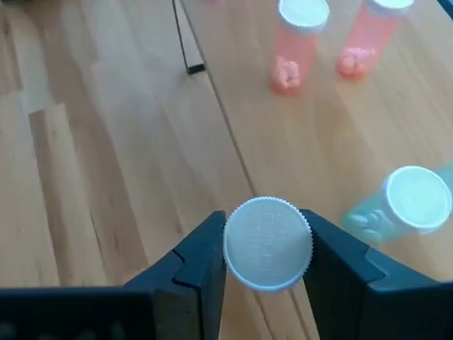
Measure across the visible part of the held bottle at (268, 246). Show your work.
Physical span ≈ 2.6 cm
Opposite edges: (268, 196), (268, 290)
Span in the image = 290 - 196 = 94 px
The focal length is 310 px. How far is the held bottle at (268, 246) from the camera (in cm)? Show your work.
Distance from the camera = focal length · physical span / span in the image = 310 · 2.6 / 94 = 8.6 cm
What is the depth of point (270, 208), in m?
0.09
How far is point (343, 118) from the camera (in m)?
0.20
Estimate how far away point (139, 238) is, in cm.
31.6
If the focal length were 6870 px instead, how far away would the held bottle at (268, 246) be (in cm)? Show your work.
Distance from the camera = focal length · physical span / span in the image = 6870 · 2.6 / 94 = 190.0 cm
